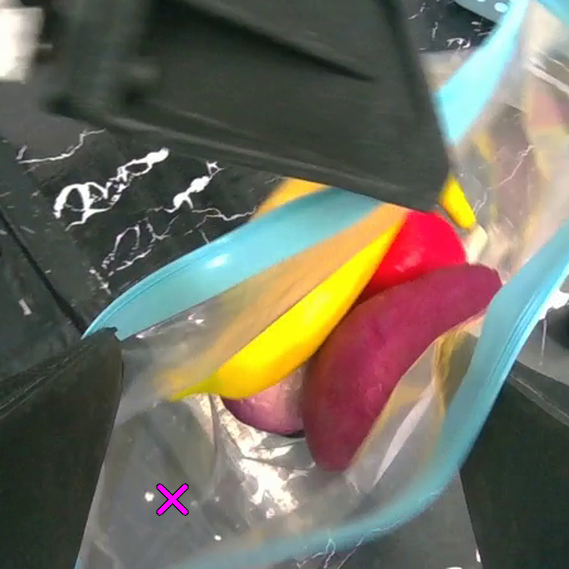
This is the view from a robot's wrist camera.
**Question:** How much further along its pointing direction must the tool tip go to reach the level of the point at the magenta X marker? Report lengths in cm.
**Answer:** 3.6 centimetres

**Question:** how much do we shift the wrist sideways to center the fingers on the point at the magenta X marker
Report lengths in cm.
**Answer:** left by 7.3 centimetres

